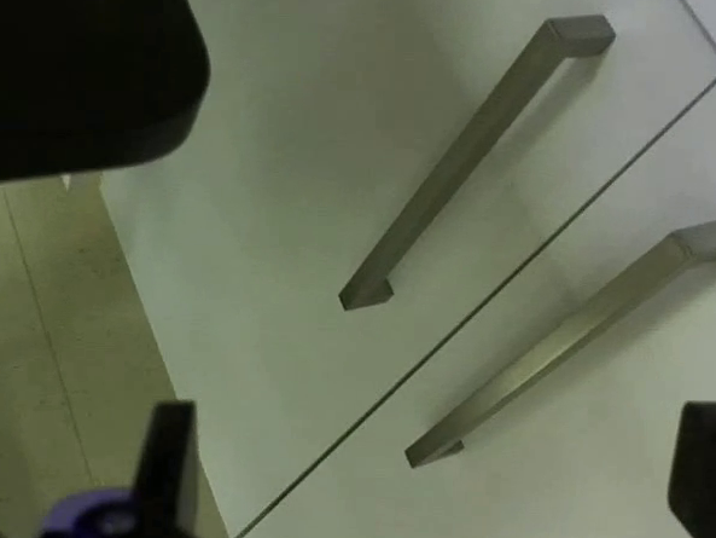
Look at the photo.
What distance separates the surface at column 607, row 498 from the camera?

0.45 m.

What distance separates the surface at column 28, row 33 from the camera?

0.20 m.

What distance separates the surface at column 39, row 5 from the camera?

0.20 m.

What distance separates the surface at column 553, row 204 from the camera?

0.45 m.

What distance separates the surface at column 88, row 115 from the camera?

0.19 m.

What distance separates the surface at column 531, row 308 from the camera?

0.48 m.

